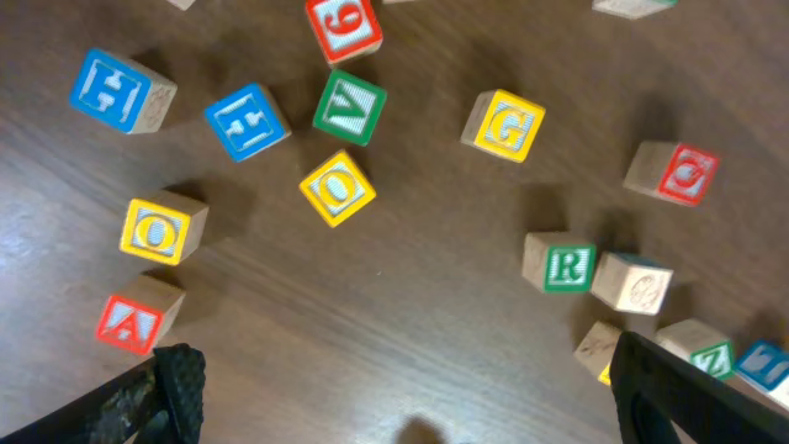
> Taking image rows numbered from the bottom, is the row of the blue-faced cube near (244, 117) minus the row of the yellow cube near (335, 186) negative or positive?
Positive
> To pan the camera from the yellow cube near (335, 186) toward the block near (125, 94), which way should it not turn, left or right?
Right
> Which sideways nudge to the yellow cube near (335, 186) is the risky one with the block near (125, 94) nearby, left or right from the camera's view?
Left
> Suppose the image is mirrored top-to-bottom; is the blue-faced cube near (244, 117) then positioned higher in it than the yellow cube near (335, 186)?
No
